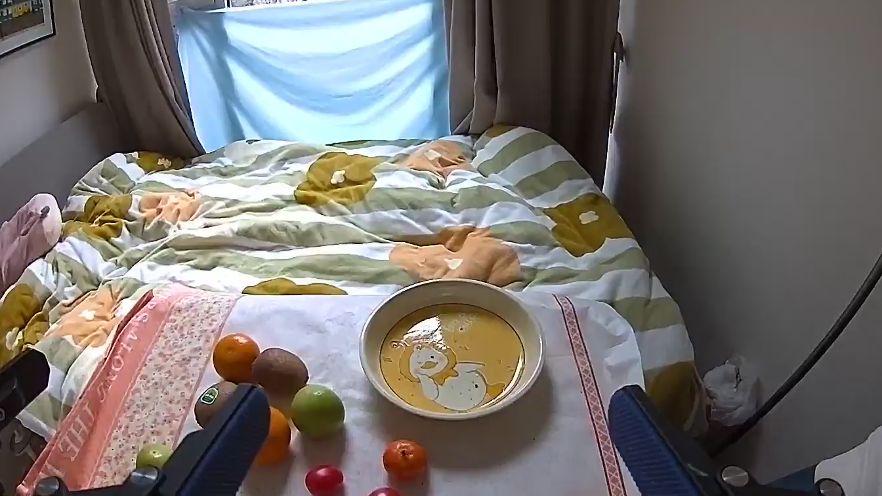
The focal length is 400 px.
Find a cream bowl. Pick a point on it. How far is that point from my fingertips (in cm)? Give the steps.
Where the fingertips would meet: pixel (440, 386), depth ≈ 12.9 cm
Cream bowl: pixel (467, 292), depth ≈ 49.6 cm
Forward = object depth - fingertip depth = 49.6 - 12.9 = 36.7 cm
Right of the fingertips ≈ 3.7 cm
Down from the fingertips ≈ -1.5 cm
Total distance = √(forward² + right² + down²) = √(36.7² + 3.7² + (-1.5)²) = 36.9 cm
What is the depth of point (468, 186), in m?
1.017
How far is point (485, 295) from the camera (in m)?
0.488
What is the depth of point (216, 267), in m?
0.890
